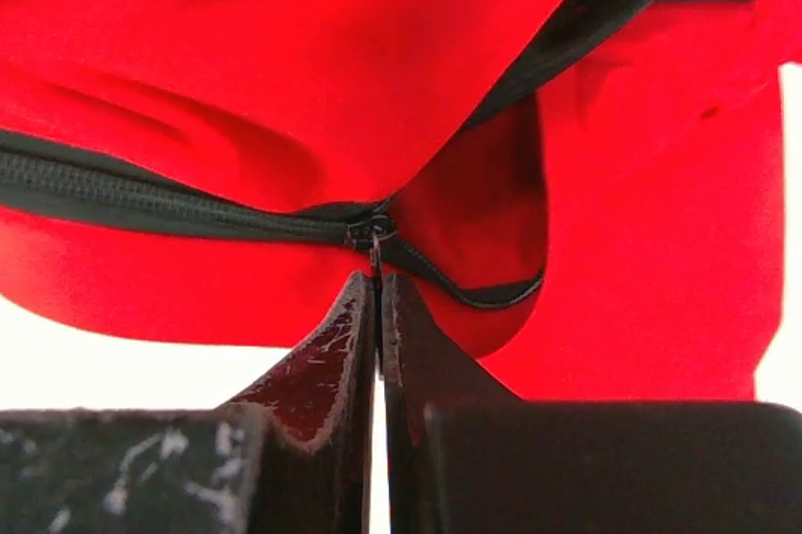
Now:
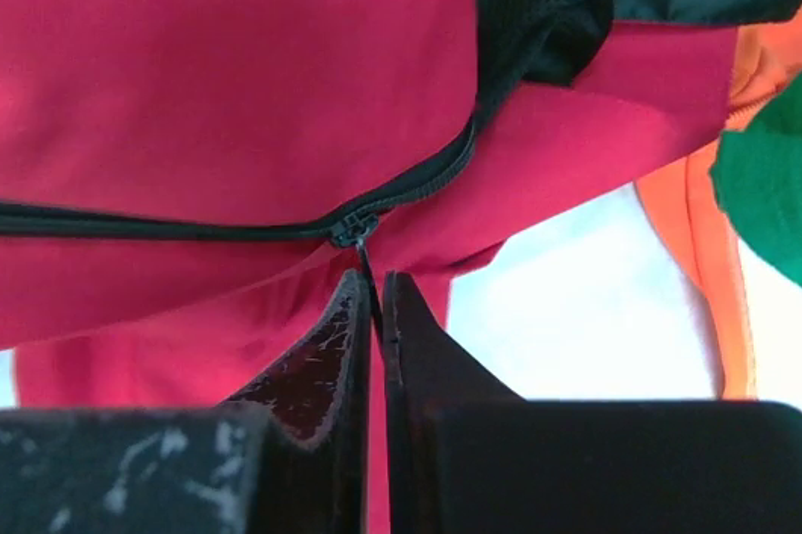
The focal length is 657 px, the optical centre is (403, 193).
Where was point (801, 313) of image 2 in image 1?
out of view
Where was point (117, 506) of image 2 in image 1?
on the gripper
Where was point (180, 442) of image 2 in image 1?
on the gripper
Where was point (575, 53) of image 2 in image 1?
out of view
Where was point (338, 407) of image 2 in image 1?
on the gripper
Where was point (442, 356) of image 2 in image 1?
on the gripper
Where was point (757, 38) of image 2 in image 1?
out of view
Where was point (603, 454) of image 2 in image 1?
on the gripper
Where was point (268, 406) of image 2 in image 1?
on the gripper
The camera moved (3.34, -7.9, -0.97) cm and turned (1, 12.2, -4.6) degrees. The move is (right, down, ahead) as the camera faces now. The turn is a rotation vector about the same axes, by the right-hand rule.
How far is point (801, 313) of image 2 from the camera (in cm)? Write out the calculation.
Match in image 1: out of view, so can't triangulate
Estimated depth: about 38.7 cm
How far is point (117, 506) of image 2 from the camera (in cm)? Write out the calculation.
Match in image 1: it moves with the camera, so can't triangulate
Estimated depth: about 3.0 cm
